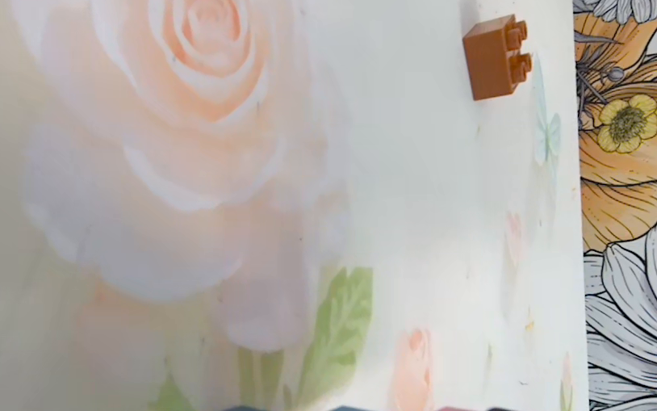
<question>how far away is the surface at (651, 100) from the camera in this shot
I need it in mm.</question>
<answer>Approximately 657 mm.</answer>
<question>Please tell me the depth of the surface at (583, 341) as seen from the camera. I need it in mm.</question>
<answer>Its depth is about 582 mm.</answer>
<question>am i right that the surface at (85, 225) is further from camera than the surface at (167, 52)</question>
<answer>no</answer>
<question>I'm trying to figure out if the surface at (392, 165) or the surface at (299, 107) is closer to the camera. Which?</question>
<answer>That would be the surface at (299, 107).</answer>
<question>distance camera the surface at (349, 155)
I need it in mm.</question>
<answer>About 185 mm from the camera.</answer>
<question>Can you measure the surface at (583, 341) to the surface at (651, 100), in mm?</question>
<answer>About 267 mm apart.</answer>
